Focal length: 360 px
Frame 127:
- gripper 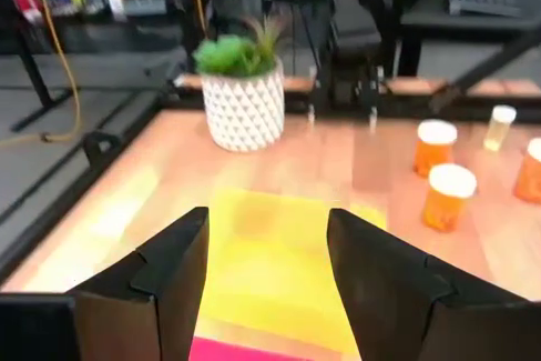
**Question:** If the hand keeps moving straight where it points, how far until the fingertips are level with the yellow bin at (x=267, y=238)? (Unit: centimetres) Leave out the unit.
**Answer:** 27.2

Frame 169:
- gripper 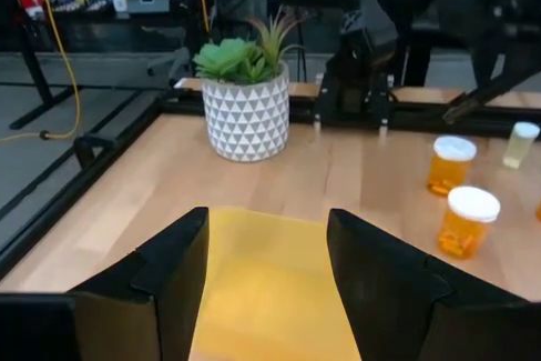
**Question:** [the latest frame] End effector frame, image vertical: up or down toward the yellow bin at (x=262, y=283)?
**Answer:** down

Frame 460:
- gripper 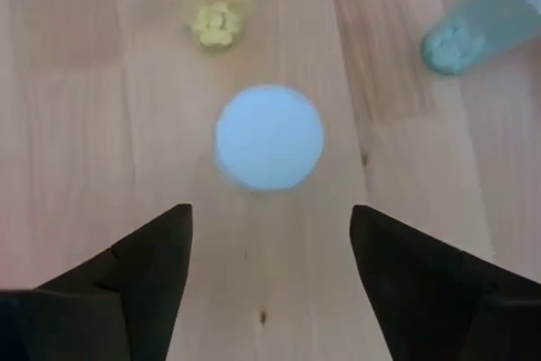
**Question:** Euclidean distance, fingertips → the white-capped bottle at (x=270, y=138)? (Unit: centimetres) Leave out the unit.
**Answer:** 3.5

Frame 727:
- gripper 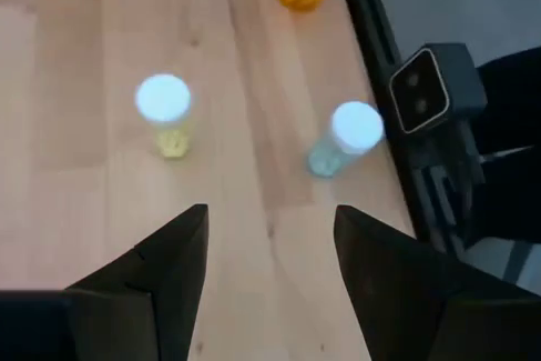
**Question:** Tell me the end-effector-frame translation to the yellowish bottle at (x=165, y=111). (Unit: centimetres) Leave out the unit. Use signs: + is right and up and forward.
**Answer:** (-4.6, 2.0, 7.7)

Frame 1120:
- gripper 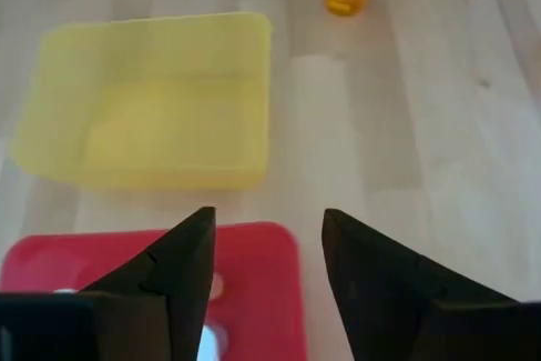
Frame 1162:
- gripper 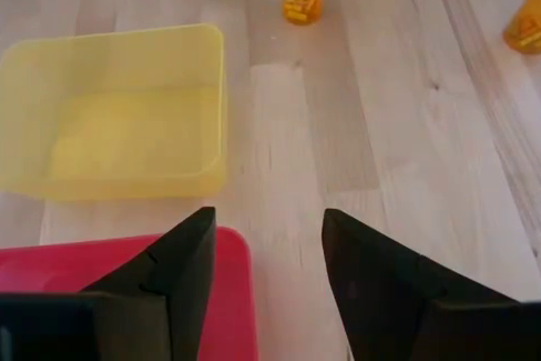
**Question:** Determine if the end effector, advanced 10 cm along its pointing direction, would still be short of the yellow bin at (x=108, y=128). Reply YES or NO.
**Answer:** YES

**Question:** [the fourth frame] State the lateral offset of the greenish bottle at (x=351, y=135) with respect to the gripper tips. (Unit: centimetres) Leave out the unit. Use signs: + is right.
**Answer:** 4.7

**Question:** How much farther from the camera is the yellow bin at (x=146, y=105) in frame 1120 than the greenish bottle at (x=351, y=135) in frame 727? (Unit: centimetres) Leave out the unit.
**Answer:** 14.8

